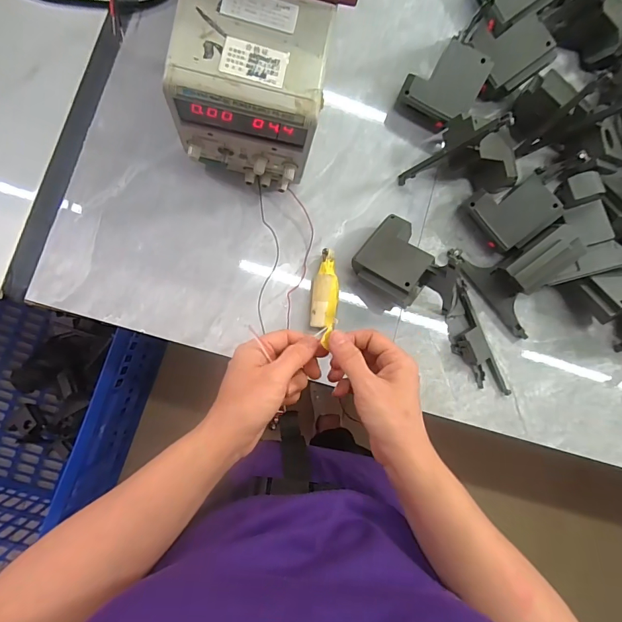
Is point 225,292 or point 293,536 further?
point 225,292

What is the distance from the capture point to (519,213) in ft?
1.50

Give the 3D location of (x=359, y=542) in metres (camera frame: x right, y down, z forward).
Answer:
(0.033, 0.156, 0.269)

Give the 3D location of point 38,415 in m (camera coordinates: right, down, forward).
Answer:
(-0.746, 0.286, 1.100)

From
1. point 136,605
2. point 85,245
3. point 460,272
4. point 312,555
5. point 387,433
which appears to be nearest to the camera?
point 136,605

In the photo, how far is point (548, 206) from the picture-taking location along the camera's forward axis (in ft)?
1.47

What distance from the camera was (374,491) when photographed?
0.35 meters

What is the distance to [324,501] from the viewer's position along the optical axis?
0.29 meters

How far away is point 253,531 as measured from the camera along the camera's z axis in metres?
0.26

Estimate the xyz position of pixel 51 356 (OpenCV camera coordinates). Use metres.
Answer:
(-0.728, 0.127, 1.126)

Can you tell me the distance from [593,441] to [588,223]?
0.26 m

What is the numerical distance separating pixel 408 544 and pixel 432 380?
20.6 cm

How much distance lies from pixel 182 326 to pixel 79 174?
0.20 metres

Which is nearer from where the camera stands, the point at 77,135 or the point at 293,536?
the point at 293,536

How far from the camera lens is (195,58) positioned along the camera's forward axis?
1.034 ft

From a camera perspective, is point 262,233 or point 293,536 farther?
point 262,233

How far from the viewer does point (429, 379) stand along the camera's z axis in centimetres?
47.7

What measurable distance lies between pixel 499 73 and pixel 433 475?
0.47 m

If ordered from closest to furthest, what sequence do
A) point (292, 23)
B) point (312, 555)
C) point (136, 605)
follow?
point (136, 605) → point (312, 555) → point (292, 23)

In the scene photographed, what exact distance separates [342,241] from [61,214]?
0.31m

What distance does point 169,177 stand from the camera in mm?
459

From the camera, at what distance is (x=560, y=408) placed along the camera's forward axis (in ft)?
1.62

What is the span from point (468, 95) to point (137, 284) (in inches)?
17.29
